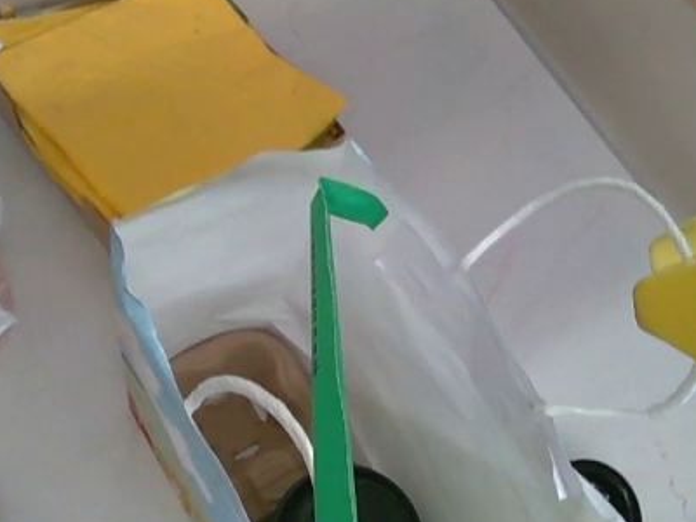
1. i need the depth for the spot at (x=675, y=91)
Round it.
73 centimeters
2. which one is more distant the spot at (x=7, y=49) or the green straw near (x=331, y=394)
The spot at (x=7, y=49)
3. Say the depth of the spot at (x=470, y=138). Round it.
69 centimeters
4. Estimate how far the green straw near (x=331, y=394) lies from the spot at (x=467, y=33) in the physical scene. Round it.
71 centimeters
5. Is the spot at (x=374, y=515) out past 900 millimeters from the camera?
Nope
